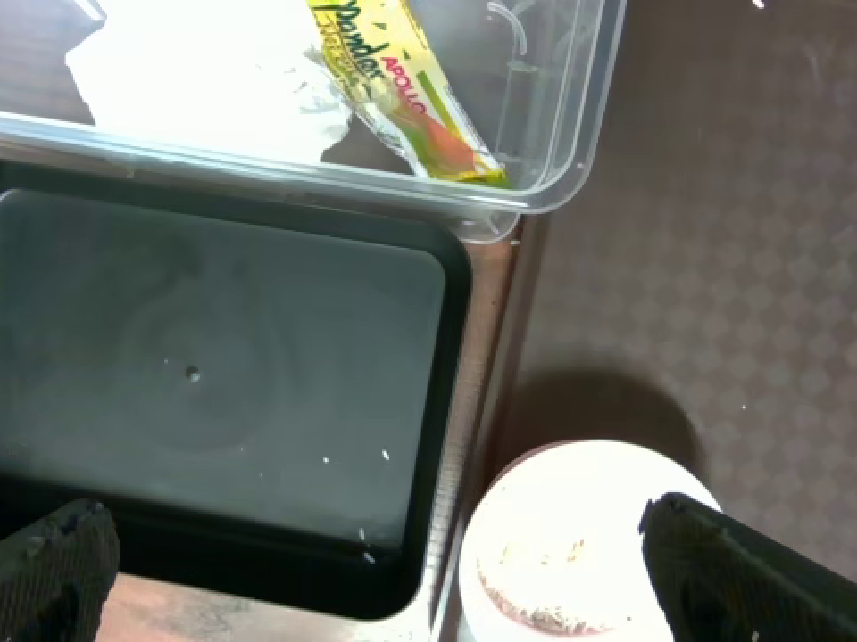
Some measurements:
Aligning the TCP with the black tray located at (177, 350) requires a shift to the left.
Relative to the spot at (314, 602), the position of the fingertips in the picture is higher.
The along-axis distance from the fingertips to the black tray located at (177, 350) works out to 0.20 m.
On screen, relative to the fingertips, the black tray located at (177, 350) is higher.
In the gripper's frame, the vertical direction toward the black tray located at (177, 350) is down.
